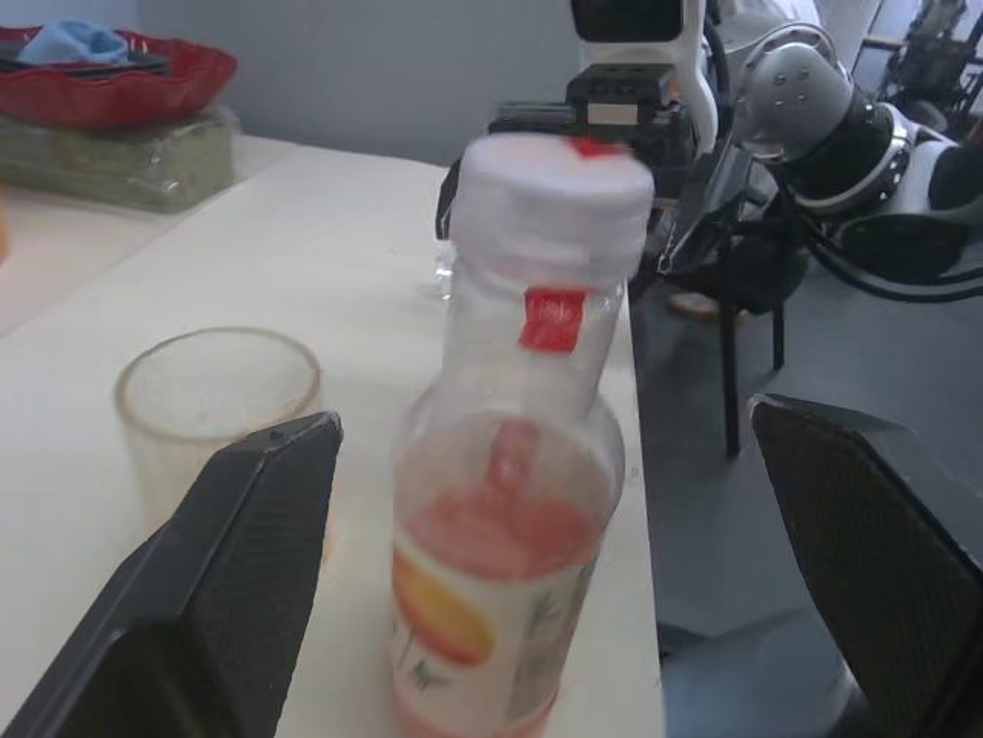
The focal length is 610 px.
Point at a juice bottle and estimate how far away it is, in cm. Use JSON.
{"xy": [550, 431], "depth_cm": 14.0}
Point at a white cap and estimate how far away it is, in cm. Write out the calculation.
Position in the image: (550, 211)
Edge pixels: (456, 195), (645, 228)
Apparent size = sqrt((645 - 456)^2 + (228 - 195)^2) = 192 px
True size ≈ 3.7 cm
Distance from the camera = focal length * true size / apparent size = 610 * 3.7 / 192 = 11.8 cm
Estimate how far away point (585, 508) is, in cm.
14.6
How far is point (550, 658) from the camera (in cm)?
17.2
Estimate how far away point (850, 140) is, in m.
0.297
